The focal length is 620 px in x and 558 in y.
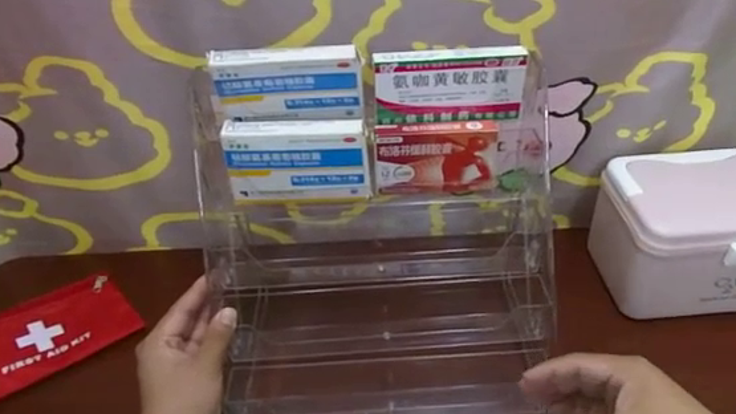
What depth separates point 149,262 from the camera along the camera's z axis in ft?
2.94

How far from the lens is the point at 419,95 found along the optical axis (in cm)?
55.2

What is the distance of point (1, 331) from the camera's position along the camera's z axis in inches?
28.71

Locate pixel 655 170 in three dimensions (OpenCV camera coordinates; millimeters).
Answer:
(324, -45, 687)

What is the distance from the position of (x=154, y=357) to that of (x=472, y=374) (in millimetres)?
319

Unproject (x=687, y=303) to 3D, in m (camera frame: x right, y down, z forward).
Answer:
(0.356, 0.119, 0.680)

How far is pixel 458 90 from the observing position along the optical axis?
54.9 cm

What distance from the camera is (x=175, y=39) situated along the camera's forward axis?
0.61 metres

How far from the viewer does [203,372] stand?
20.67 inches

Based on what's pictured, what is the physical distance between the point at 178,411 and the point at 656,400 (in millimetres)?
360

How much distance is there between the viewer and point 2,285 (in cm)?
86.9

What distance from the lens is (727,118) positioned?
72.9cm

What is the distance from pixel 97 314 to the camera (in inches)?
29.59

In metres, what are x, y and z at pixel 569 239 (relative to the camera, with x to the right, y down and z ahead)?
(0.277, 0.050, 0.845)
